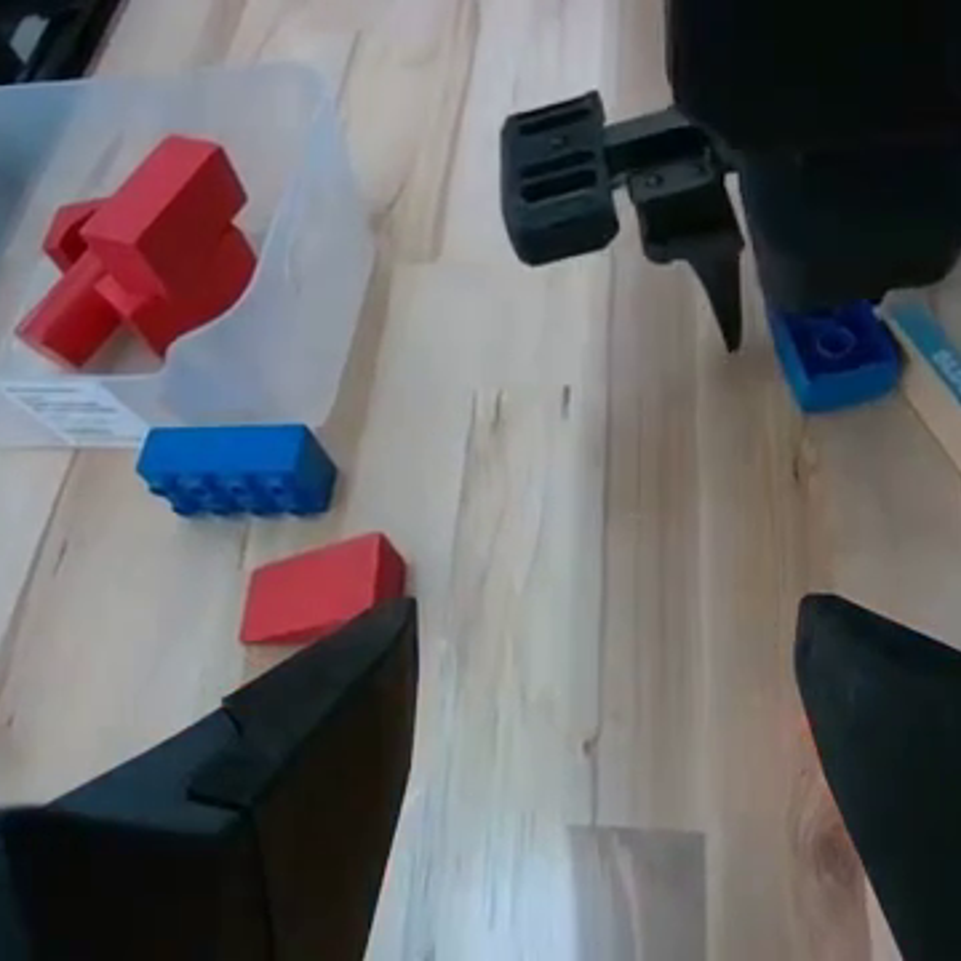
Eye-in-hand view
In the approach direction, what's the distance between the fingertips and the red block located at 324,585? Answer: ~17.0 cm
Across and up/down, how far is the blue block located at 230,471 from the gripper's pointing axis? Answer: 11.7 cm to the left, 4.4 cm down
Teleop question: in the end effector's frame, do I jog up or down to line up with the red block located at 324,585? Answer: down
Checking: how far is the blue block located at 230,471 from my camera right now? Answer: ~30.9 cm
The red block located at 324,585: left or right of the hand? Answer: left
